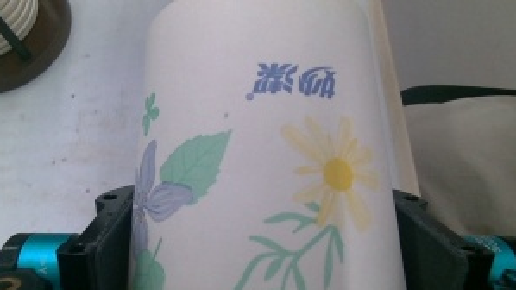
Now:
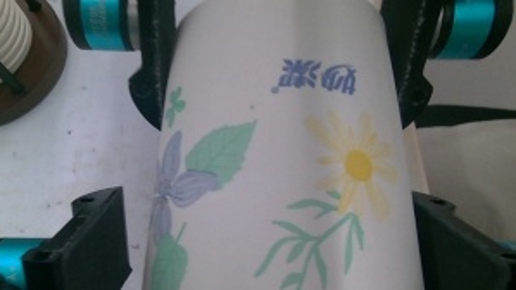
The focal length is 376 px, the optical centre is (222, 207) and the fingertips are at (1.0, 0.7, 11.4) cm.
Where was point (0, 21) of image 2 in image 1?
out of view
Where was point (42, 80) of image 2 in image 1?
[47, 48]
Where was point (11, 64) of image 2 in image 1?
[19, 31]
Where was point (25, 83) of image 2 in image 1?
[32, 50]
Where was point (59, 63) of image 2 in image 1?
[64, 32]
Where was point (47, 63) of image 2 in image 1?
[52, 31]
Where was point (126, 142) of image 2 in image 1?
[126, 104]
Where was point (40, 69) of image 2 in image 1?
[46, 37]
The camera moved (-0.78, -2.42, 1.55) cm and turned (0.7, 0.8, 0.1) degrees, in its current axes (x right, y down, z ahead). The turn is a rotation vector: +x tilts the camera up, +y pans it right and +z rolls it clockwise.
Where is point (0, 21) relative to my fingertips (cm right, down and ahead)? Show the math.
Match in image 1: out of view, so can't triangulate
Estimated depth ≈ 21.0 cm
Right of the camera ≈ -12.5 cm
Down from the camera ≈ -10.5 cm
Offset = (right, down, depth) - fingertips = (-12.5, -10.5, 21.0) - (1.0, 0.7, 11.4) = (-13.5, -11.2, 9.6) cm
Would closing now pinch that exact spot? no
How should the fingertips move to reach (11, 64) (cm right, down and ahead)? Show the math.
Match in image 1: (19, 31)
Lens distortion: small
Without the rotation = (19, 31) rotated by (-0.7, -0.8, -0.1) degrees = (13, 36)
Parallax in y = 36 - 64 = -28 px
Pixels from centre = 36 - 207 = -171 px
Depth = (focal length * move down - pixels from centre * move ahead) / parallax = (376 * (-2.42) - (-171) * 1.55) / (-28) = (-909.92 - (-265.05)) / (-28) = -644.87 / (-28) = 23.0 cm
Right of the camera ≈ -13.1 cm
Down from the camera ≈ -8.8 cm
Offset = (right, down, depth) - fingertips = (-13.1, -8.8, 23.0) - (1.0, 0.7, 11.4) = (-14.1, -9.5, 11.6) cm
Would closing now pinch that exact spot? no
